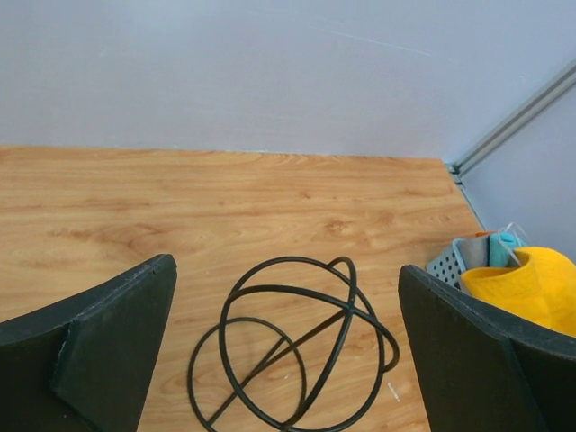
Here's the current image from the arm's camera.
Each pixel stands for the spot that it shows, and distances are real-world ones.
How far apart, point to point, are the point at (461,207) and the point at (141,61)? Around 66.8 cm
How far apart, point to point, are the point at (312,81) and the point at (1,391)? Around 54.3 cm
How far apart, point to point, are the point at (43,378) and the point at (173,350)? Around 39.5 cm
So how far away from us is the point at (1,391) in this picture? Around 6.0 cm
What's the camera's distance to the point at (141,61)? Around 44.1 cm
